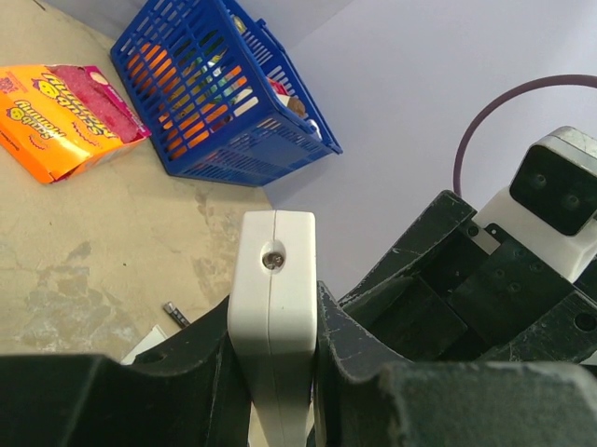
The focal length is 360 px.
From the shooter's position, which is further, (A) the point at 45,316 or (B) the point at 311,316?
(A) the point at 45,316

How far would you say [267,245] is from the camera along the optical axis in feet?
0.29

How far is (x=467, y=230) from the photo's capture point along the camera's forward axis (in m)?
0.20

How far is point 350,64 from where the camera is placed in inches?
32.91

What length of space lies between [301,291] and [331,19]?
36.13 inches

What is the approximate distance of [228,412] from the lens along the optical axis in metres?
0.08

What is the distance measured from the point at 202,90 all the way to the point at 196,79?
0.071ft

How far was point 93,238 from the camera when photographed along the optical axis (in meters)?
0.36

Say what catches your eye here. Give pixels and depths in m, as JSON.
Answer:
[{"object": "remote control", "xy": [273, 265], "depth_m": 0.089}]

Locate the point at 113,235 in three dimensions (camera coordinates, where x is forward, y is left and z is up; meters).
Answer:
(0.390, 0.206, -0.009)

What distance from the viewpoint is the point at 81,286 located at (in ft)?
1.07

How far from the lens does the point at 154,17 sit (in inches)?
20.66

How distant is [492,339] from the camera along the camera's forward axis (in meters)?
0.18

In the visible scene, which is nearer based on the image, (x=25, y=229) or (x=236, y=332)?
(x=236, y=332)

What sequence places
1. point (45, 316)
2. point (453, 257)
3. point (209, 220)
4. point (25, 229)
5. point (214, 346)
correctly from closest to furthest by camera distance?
point (214, 346) < point (453, 257) < point (45, 316) < point (25, 229) < point (209, 220)

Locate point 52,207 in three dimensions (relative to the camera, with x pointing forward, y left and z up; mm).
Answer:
(341, 239, 18)

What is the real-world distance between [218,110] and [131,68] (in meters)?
0.17

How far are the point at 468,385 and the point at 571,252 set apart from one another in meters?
0.20
